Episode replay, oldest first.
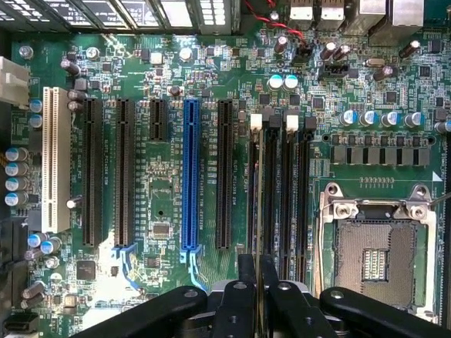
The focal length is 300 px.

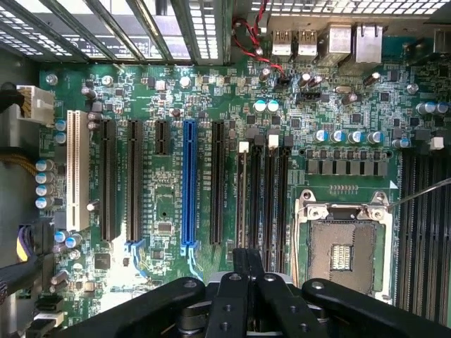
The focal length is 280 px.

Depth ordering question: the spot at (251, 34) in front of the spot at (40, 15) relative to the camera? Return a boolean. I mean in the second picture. false
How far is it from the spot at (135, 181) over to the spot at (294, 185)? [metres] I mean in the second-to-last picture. About 0.100 metres apart.
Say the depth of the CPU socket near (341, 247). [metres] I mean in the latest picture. 0.210 metres from the camera.
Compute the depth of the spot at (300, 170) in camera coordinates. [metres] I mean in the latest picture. About 0.210 metres from the camera.
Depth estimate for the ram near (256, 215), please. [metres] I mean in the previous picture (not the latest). I'd estimate 0.189 metres.
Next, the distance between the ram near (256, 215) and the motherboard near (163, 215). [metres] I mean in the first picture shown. I get 0.058 metres.
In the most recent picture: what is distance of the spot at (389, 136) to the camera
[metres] The spot at (389, 136) sits about 0.209 metres away.
